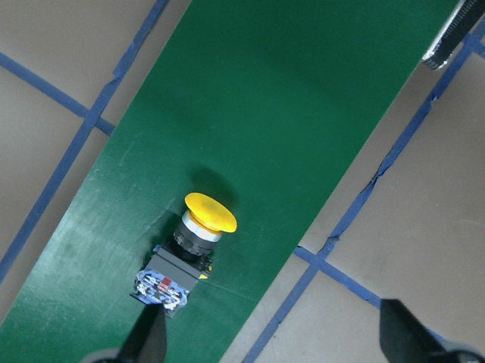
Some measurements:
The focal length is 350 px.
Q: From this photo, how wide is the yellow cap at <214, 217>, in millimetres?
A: 19 millimetres
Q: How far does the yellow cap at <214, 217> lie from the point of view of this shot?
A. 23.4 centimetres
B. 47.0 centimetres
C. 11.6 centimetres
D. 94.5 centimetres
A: A
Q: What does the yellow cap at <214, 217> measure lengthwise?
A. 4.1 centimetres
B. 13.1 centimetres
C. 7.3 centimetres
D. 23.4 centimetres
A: A
